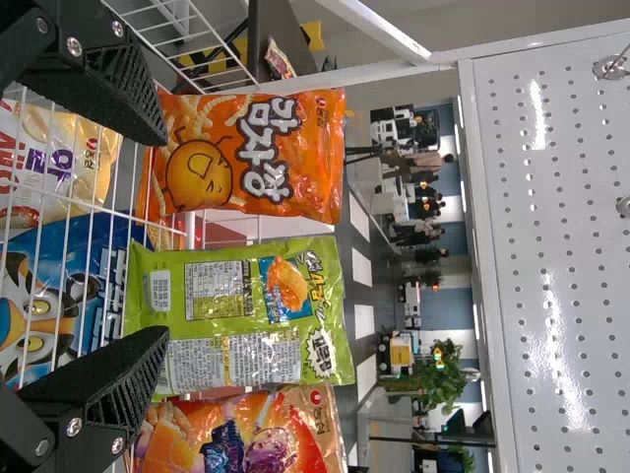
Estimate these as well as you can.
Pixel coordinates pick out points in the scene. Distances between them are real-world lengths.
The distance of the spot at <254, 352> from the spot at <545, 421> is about 270 millimeters.
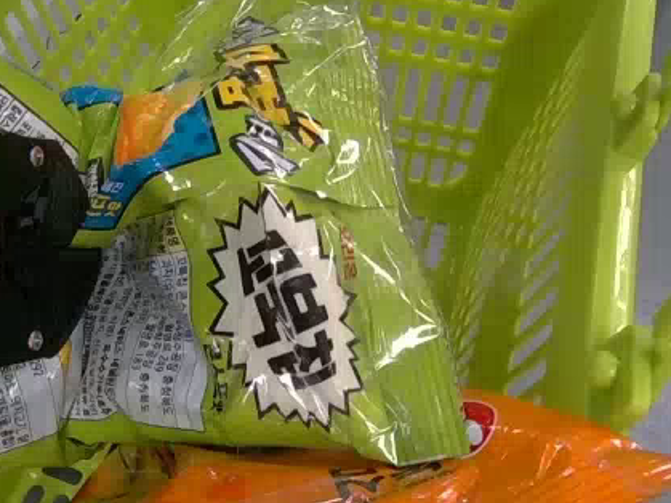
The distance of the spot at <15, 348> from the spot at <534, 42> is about 293 millimeters.
